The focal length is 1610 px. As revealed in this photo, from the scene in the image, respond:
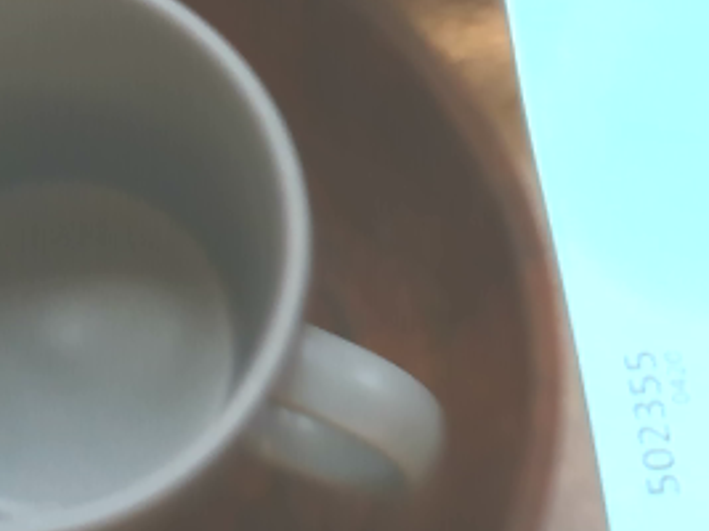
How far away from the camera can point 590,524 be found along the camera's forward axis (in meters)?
0.33

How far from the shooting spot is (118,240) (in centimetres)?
31.4

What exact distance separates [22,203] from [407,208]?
0.243 feet

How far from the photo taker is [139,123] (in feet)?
0.95

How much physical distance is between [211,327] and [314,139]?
4.3cm

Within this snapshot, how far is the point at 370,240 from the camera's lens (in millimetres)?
317

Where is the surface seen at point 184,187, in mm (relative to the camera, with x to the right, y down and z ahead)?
(-31, -14, 300)

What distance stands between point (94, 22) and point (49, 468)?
0.287 feet

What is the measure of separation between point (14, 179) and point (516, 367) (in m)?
0.10

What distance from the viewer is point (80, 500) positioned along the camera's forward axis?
0.979 ft

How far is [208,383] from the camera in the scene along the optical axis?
30.6 cm

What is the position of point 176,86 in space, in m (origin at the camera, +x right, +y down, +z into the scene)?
(-0.029, -0.029, 0.266)

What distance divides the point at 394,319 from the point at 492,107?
5.7 cm

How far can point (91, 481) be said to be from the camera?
0.30 meters

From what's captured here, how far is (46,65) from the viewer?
0.907 ft

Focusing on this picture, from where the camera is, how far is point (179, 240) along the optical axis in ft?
1.03

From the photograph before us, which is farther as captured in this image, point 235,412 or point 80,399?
point 80,399

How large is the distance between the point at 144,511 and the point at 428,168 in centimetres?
9.6

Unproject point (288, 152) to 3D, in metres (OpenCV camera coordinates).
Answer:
(-0.010, -0.017, 0.240)
